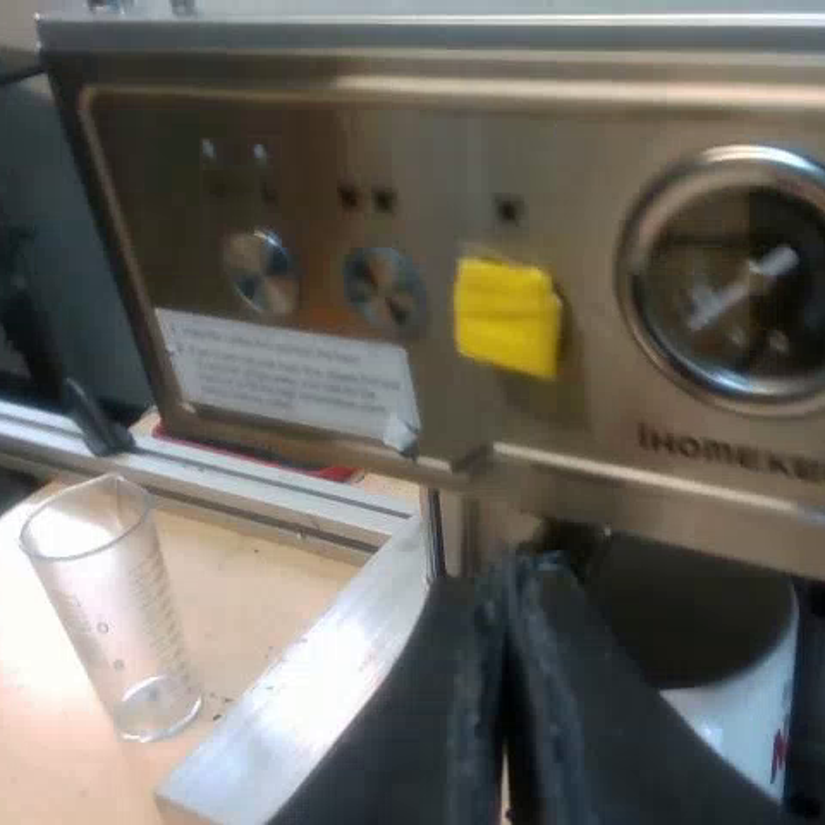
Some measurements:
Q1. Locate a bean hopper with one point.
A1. no bean hopper in view

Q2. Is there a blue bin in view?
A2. no

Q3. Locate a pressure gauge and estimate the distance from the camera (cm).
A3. 758,286, 17.0 cm

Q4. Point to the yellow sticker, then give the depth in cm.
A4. 504,315, 19.1 cm

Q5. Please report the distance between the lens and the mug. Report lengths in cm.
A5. about 28.3 cm

